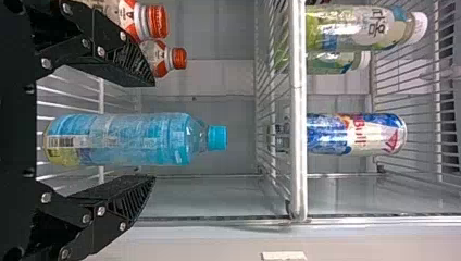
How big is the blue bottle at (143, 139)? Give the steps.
True size ≈ 20.9 cm
Edge pixels: (43, 141), (226, 138)
Size in pixels = sqrt((226 - 43)^2 + (141 - 138)^2) = 183 px
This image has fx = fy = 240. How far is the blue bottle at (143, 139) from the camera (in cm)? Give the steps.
Depth = focal length * true size / size in pixels = 240 * 20.9 / 183 = 27.4 cm
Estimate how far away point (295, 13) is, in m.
0.23
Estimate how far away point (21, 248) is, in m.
0.08
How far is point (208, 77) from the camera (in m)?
0.56
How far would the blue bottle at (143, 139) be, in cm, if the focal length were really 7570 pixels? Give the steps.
Depth = focal length * true size / size in pixels = 7570 * 20.9 / 183 = 864.6 cm
